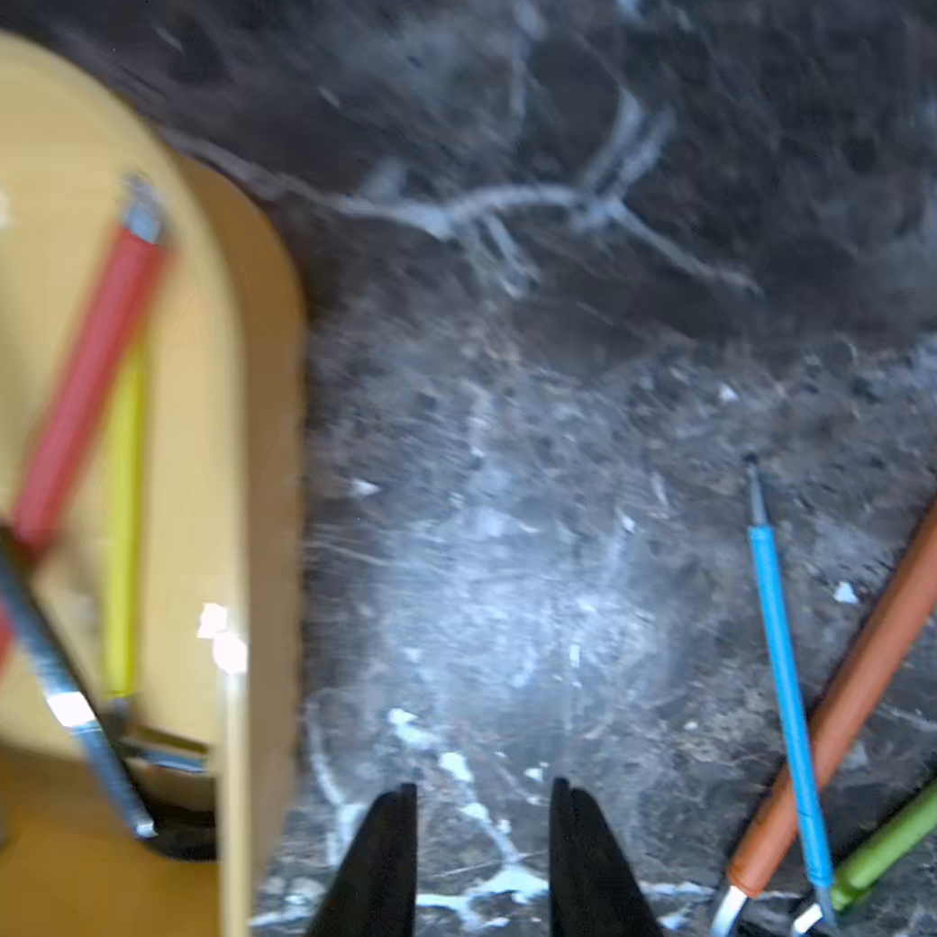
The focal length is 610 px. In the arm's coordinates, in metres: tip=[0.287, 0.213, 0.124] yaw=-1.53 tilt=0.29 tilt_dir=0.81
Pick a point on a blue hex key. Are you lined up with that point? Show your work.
Blue hex key: at (786, 689)
Going straight down, the gripper lands at: (545, 538)
Offset right in the picture ≈ 0.077 m
Offset up in the picture ≈ -0.039 m
Picture right, in the arm's axes = (cos(yaw), sin(yaw)) = (cos(-1.53), sin(-1.53)) = (0.041, -0.999)
Picture up, in the arm's axes = (-sin(yaw), cos(yaw)) = (0.999, 0.041)
Move = offset right × picture right + offset up × picture up = 0.077 × (0.041, -0.999) + (-0.039) × (0.999, 0.041) = (-0.036, -0.079) m
Target = tip + move = (0.287, 0.213) + (-0.036, -0.079) = (0.251, 0.134) m
Distance to move = √((-0.036)² + (-0.079)²) = 0.087 m
Lined up (within 0.02 m)? 0.087 ≥ 0.02, so no
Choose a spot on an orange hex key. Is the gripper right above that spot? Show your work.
Orange hex key: at (894, 642)
Going straight down, the gripper lands at: (545, 538)
Offset right in the picture ≈ 0.104 m
Offset up in the picture ≈ -0.019 m
Picture right, in the arm's axes = (cos(yaw), sin(yaw)) = (cos(-1.53), sin(-1.53)) = (0.041, -0.999)
Picture up, in the arm's axes = (-sin(yaw), cos(yaw)) = (0.999, 0.041)
Move = offset right × picture right + offset up × picture up = 0.104 × (0.041, -0.999) + (-0.019) × (0.999, 0.041) = (-0.015, -0.105) m
Target = tip + move = (0.287, 0.213) + (-0.015, -0.105) = (0.272, 0.108) m
Distance to move = √((-0.015)² + (-0.105)²) = 0.106 m
Lined up (within 0.02 m)? 0.106 ≥ 0.02, so no
